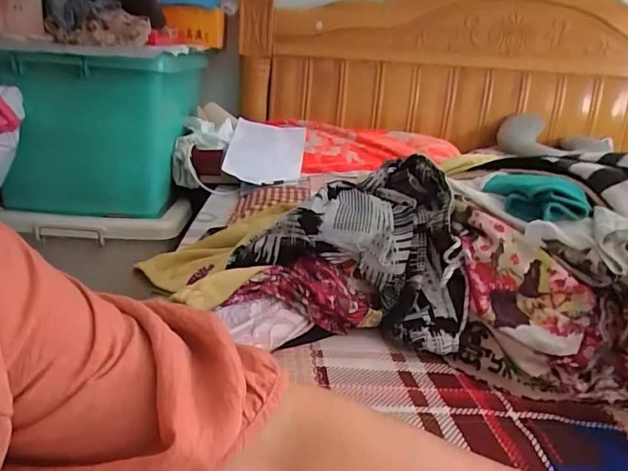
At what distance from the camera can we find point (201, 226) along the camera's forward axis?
105.3 cm

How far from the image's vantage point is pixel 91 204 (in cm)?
131.0

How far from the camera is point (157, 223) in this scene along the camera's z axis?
1208 mm

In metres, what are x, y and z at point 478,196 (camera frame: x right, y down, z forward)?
(0.220, -0.053, 0.663)

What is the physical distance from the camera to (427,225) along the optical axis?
25.58 inches

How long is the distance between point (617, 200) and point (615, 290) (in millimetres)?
111

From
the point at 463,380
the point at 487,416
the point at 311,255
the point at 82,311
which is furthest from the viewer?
the point at 311,255

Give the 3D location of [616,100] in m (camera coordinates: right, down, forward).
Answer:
(1.273, -0.571, 2.134)

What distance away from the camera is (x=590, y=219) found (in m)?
0.587

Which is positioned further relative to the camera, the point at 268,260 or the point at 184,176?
the point at 184,176

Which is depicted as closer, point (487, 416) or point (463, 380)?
point (487, 416)

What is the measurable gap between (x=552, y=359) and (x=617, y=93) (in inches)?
78.47

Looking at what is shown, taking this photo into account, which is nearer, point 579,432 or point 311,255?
point 579,432

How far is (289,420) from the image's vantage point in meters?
0.265

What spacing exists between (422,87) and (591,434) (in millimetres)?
1788

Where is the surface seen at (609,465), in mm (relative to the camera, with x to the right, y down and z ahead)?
(277, 217, 474)

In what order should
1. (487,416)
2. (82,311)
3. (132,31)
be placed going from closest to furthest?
(82,311), (487,416), (132,31)

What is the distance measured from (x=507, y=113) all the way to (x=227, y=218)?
1358 millimetres

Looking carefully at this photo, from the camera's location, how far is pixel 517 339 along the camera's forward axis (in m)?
0.571

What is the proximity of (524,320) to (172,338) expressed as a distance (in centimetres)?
47.1

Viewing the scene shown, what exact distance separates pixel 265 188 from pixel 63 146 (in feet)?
1.760

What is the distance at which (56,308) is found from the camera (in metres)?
0.204

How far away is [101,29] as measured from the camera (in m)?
1.136
